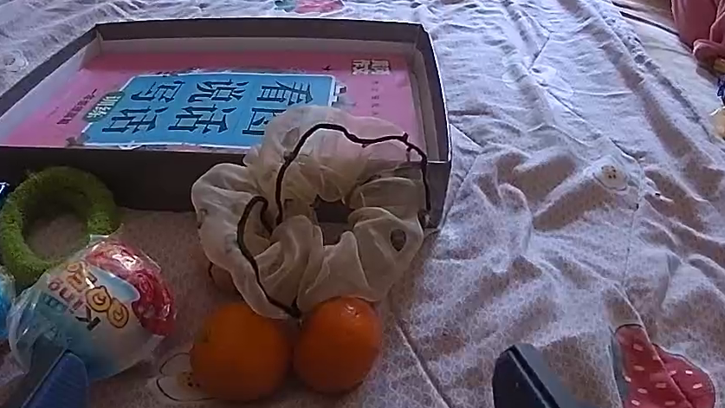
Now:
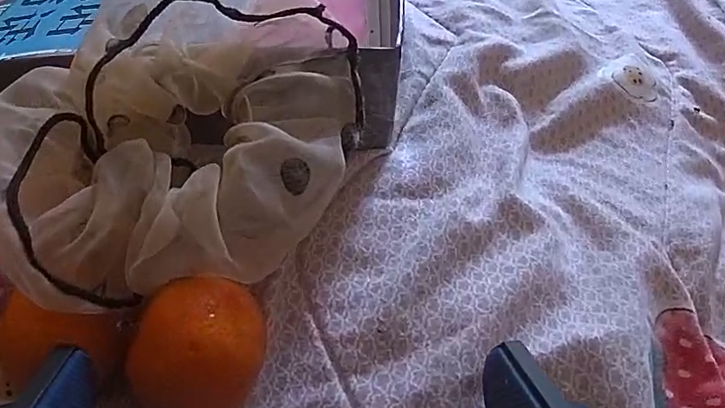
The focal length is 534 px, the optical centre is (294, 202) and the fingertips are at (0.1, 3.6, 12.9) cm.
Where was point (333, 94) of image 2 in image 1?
[413, 191]
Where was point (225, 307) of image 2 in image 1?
[362, 316]
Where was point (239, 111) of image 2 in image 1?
[356, 200]
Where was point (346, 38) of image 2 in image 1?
[419, 155]
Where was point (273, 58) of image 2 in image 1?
[377, 167]
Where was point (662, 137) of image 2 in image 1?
[628, 216]
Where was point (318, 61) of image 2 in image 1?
[403, 170]
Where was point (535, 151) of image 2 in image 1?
[536, 229]
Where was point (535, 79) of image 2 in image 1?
[537, 178]
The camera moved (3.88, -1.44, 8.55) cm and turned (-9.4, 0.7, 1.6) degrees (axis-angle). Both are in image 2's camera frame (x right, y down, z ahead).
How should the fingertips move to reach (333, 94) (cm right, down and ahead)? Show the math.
Match in image 1: (413, 191)
Lens distortion: small
Corrected for the turn = (413, 191) rotated by (9.4, -0.7, -1.6) degrees = (407, 99)
Shift in x = 407 − 333 = 74 px
Pixels from centre = 407 − 294 = 113 px
Depth = (focal length × move right − pixels from centre × move ahead) ÷ shift = (534 × 3.88 − 113 × 8.55) ÷ 74 = (2071.92 − 966.15) ÷ 74 = 1105.77 ÷ 74 = 14.9 cm
Right of the camera = (x − centre x) × depth ÷ focal length = (333 − 294) × 14.9 ÷ 534 = 1.1 cm
Down from the camera = (y − centre y) × depth ÷ focal length = (94 − 202) × 14.9 ÷ 534 = -3.0 cm
From the fingertips = (right, down, depth) − fingertips = (1.1, -3.0, 14.9) − (0.1, 3.6, 12.9) = (1.0, -6.6, 2.0) cm
Between the fingers? no
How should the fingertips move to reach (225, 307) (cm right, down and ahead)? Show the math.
Match in image 1: (362, 316)
Lens distortion: small
Corrected for the turn = (362, 316) rotated by (9.4, -0.7, -1.6) degrees = (356, 225)
Shift in x = 356 − 225 = 131 px
Pixels from centre = 356 − 294 = 62 px
Depth = (focal length × move right − pixels from centre × move ahead) ÷ shift = (534 × 3.88 − 62 × 8.55) ÷ 131 = (2071.92 − 530.1) ÷ 131 = 1541.82 ÷ 131 = 11.8 cm
Right of the camera = (x − centre x) × depth ÷ focal length = (225 − 294) × 11.8 ÷ 534 = -1.5 cm
Down from the camera = (y − centre y) × depth ÷ focal length = (307 − 202) × 11.8 ÷ 534 = 2.3 cm
From the fingertips = (right, down, depth) − fingertips = (-1.5, 2.3, 11.8) − (0.1, 3.6, 12.9) = (-1.6, -1.3, -1.1) cm
Between the fingers? maybe
